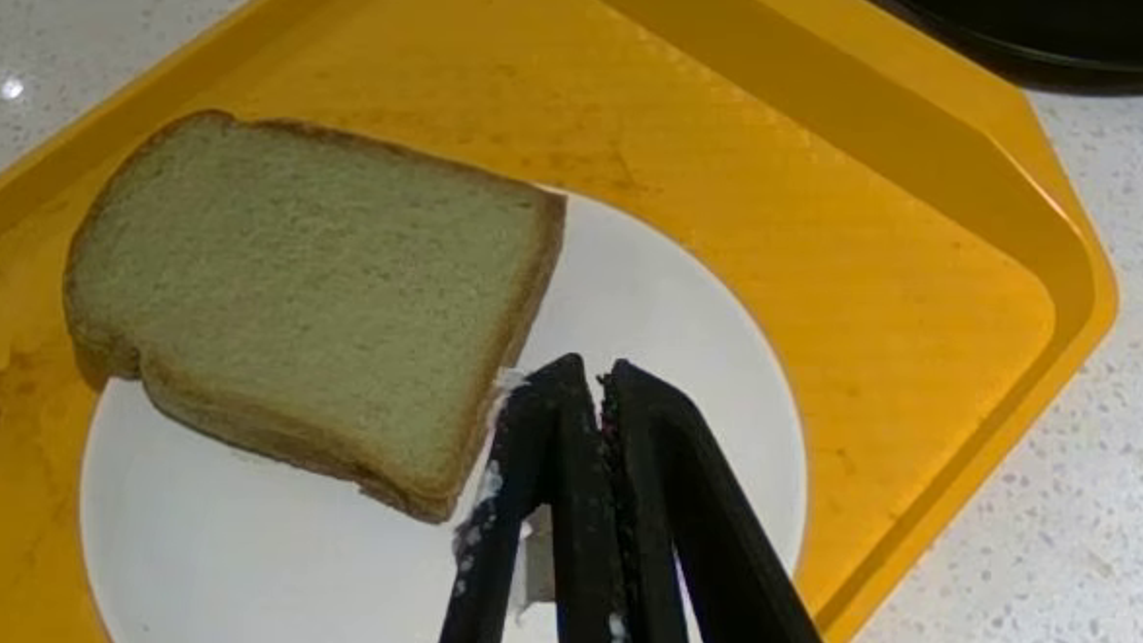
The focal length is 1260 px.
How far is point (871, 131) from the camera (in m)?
0.43
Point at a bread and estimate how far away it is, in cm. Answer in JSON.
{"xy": [308, 265], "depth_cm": 37.8}
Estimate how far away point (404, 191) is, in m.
0.39
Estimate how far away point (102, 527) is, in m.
0.35
